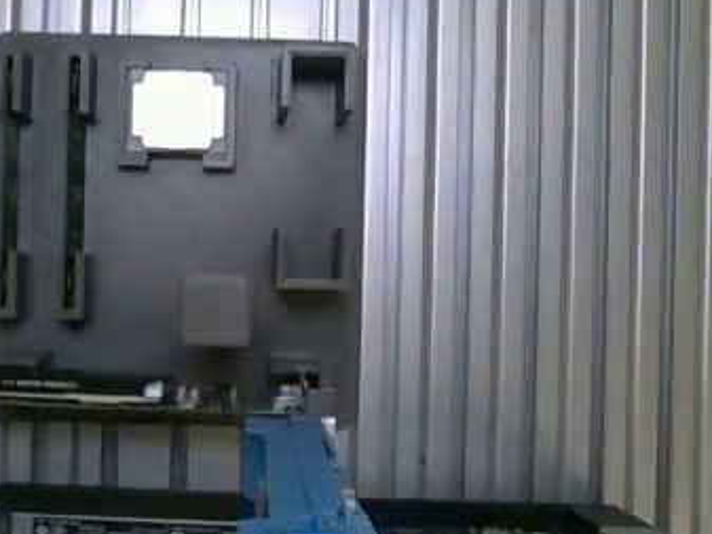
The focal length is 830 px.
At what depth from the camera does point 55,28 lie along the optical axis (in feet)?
1.491

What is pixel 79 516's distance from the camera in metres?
0.430

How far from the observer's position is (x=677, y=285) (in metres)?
0.500

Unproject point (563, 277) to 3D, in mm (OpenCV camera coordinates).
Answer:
(117, 6, 493)

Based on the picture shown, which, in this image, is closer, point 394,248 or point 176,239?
point 176,239

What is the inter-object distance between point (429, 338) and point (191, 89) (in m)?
0.192

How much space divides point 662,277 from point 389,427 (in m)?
0.179

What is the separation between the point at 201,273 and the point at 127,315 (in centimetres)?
4.7

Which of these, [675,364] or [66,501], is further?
[675,364]

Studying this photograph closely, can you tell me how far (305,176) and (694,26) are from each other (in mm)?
244

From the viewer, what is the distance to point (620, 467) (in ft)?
1.611

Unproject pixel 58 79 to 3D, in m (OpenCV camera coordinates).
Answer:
(-0.163, -0.104, 0.443)

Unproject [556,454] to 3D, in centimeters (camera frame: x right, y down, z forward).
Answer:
(11.3, 10.7, 48.7)

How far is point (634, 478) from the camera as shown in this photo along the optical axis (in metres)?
0.492

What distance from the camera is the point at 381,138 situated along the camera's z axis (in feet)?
1.568

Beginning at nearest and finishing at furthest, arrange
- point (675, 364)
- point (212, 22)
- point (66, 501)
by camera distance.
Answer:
point (66, 501)
point (212, 22)
point (675, 364)

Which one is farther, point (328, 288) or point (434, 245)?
point (434, 245)

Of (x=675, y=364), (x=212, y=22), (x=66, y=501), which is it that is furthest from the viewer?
(x=675, y=364)

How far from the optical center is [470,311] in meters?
0.481

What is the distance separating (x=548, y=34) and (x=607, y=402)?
0.213 metres

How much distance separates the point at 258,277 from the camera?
45.6cm

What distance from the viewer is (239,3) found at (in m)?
0.470

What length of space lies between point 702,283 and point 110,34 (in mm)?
365
